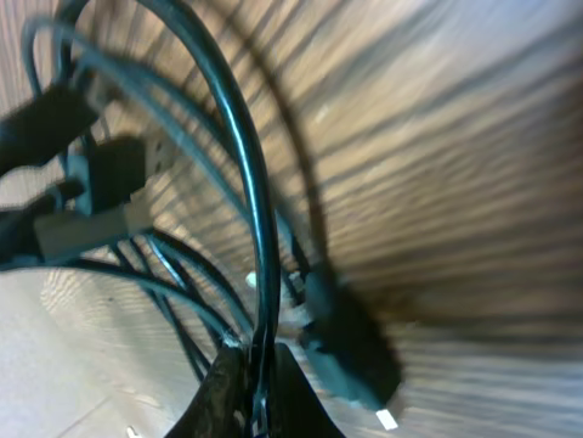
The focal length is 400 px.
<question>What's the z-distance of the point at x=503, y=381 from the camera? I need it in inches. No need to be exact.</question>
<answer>3in</answer>
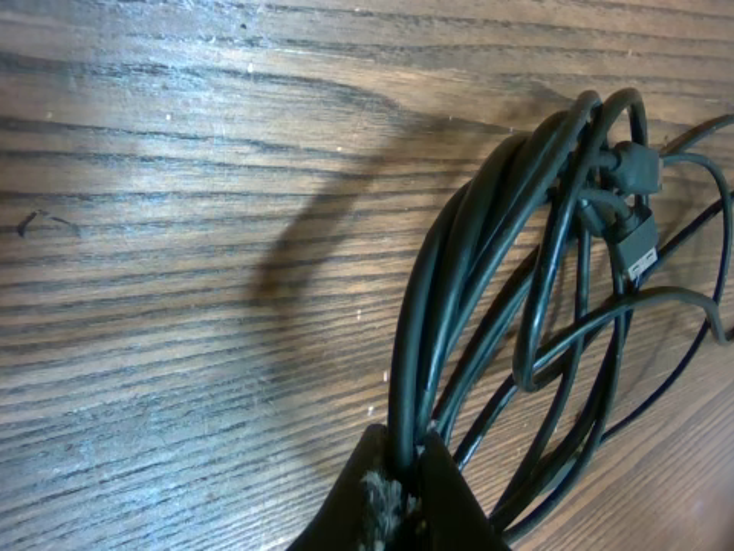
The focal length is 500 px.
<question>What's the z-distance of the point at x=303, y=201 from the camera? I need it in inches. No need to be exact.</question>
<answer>5in</answer>
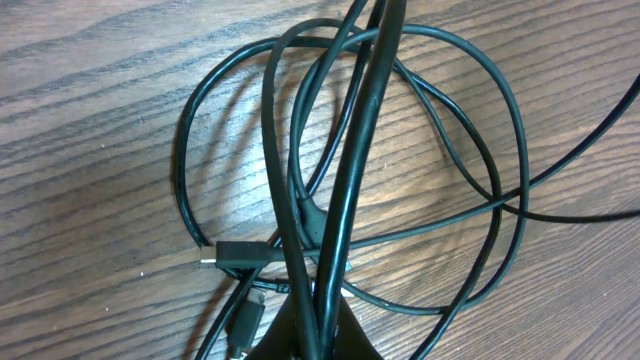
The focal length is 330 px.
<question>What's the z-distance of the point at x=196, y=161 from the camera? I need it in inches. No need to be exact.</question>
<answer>6in</answer>
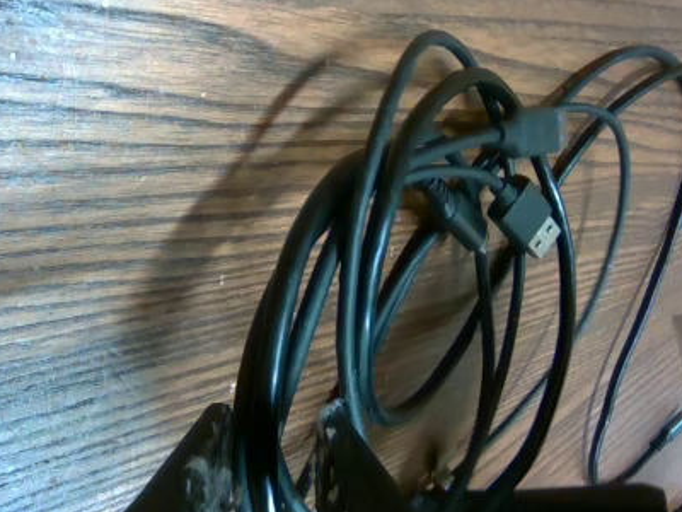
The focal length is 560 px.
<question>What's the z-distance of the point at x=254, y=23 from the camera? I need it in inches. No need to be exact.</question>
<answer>5in</answer>
